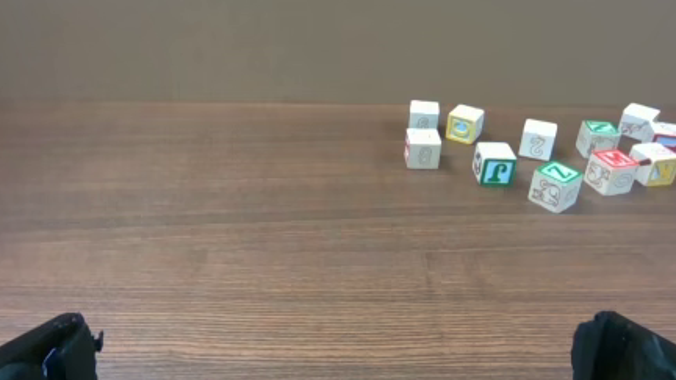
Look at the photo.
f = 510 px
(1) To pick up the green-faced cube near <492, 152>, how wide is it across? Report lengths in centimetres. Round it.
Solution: 4 centimetres.
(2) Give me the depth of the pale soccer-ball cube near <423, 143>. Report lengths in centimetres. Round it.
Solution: 48 centimetres.
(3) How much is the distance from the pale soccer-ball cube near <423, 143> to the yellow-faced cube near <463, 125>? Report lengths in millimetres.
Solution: 78 millimetres.
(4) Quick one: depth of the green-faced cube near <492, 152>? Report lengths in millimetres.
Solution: 461 millimetres.
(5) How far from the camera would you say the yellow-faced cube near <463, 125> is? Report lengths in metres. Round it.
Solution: 0.53 metres.
